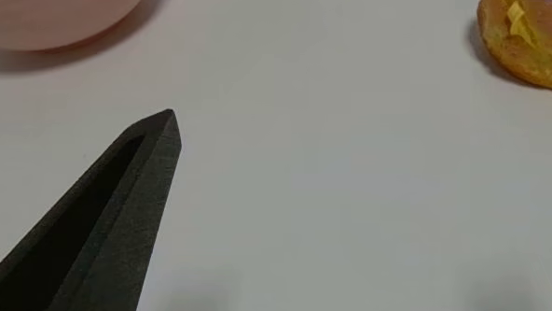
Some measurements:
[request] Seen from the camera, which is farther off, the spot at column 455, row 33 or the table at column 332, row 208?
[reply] the spot at column 455, row 33
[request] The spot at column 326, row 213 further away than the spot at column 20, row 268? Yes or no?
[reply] yes
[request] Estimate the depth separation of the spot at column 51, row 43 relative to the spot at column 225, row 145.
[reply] 6.0 cm
